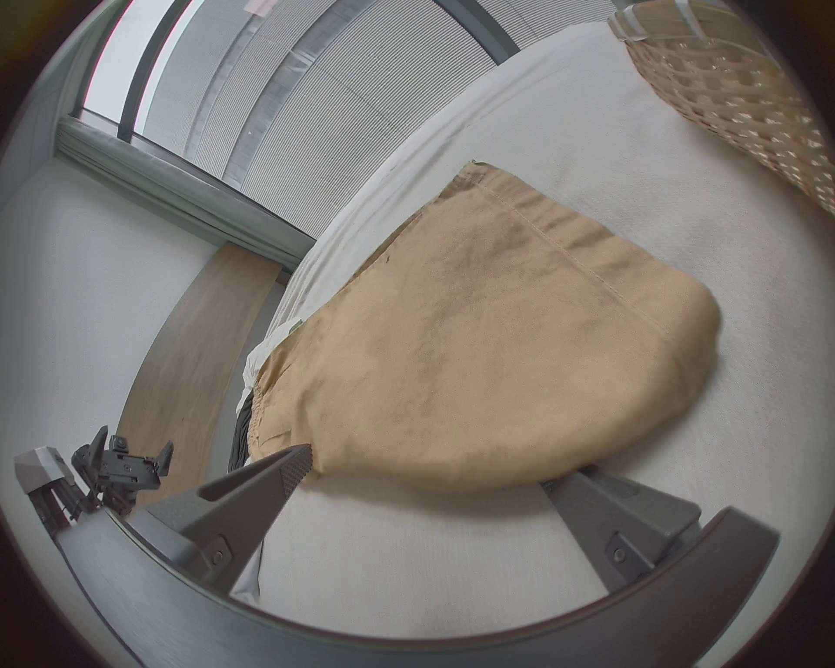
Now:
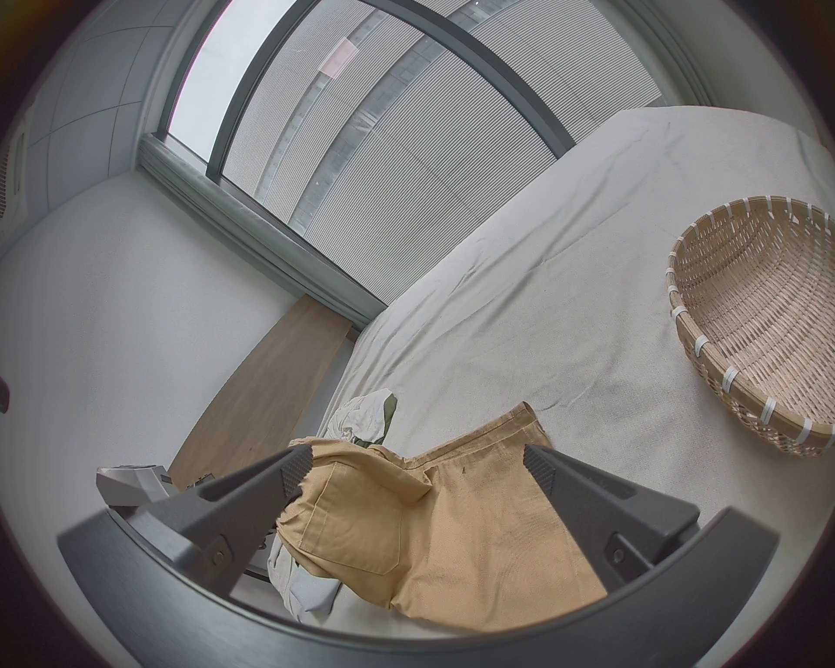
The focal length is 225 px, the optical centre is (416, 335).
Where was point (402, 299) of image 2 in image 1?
[331, 226]
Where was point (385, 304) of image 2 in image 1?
[314, 238]
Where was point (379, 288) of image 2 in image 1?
[308, 224]
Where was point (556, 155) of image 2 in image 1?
[498, 63]
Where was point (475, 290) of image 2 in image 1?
[391, 183]
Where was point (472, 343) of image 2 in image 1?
[376, 231]
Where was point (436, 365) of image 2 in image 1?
[340, 271]
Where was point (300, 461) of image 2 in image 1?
on the gripper
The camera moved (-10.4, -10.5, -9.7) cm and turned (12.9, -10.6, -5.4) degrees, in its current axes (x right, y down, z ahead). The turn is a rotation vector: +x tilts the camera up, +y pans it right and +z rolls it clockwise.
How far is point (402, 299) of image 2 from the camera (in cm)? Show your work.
In image 1: (331, 226)
Lens distortion: too large to triangulate
Depth ≈ 121.6 cm
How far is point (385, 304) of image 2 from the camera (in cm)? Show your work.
In image 1: (314, 238)
Lens distortion: too large to triangulate
Depth ≈ 148.5 cm
